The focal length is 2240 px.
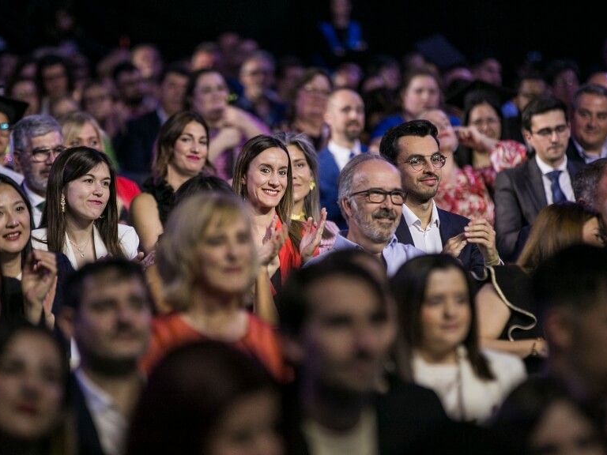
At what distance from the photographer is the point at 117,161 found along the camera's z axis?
1732cm

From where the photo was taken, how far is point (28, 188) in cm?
1304

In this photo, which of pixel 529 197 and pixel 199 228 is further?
pixel 529 197

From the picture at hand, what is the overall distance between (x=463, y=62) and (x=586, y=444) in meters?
16.2

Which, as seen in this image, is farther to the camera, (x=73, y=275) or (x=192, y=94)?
(x=192, y=94)

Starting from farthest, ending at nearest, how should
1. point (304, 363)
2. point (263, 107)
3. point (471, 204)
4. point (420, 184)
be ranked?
point (263, 107)
point (471, 204)
point (420, 184)
point (304, 363)

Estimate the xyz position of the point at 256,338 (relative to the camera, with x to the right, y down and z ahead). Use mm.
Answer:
(-151, 358, 7218)

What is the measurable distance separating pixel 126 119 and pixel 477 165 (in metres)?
3.87

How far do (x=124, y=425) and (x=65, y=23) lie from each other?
16.8 metres

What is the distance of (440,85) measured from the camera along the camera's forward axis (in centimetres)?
1946

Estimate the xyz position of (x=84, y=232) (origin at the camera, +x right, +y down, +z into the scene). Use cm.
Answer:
(-111, 3, 1136)

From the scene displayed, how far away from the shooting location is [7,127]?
584 inches

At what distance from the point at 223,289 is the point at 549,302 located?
106 centimetres

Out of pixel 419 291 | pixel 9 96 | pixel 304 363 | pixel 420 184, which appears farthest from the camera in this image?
pixel 9 96

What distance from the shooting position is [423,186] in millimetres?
11635

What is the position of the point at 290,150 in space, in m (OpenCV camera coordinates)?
(-0.07, -0.44, 12.77)

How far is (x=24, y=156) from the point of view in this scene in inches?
513

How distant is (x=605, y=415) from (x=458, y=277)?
1246 mm

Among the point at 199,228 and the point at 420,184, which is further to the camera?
the point at 420,184

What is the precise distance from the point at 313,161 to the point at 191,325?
5731 millimetres

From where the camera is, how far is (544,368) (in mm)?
7245

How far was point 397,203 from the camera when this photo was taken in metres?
10.6

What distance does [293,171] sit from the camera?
12476 mm
